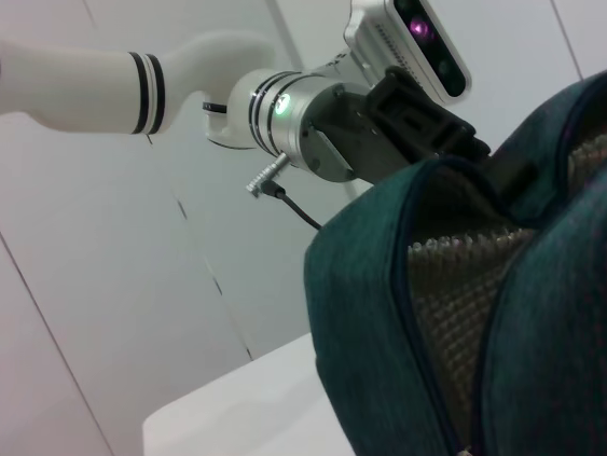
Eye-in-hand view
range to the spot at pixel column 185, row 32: 147.4 cm.
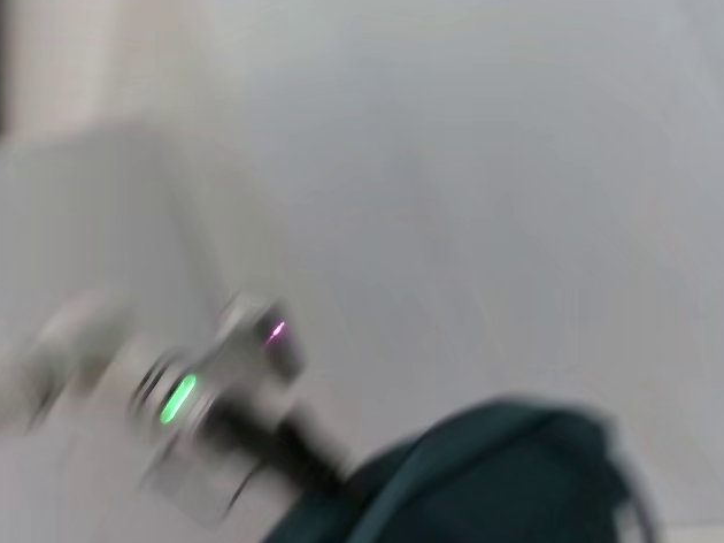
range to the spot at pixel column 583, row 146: 66.5 cm.
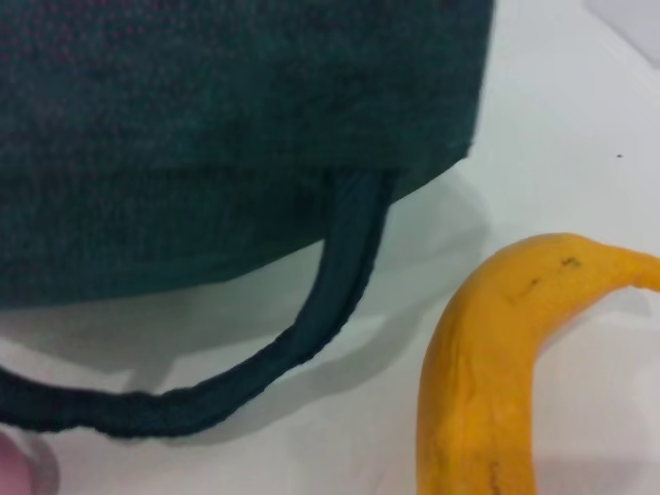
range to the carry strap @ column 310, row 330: 18.2 cm.
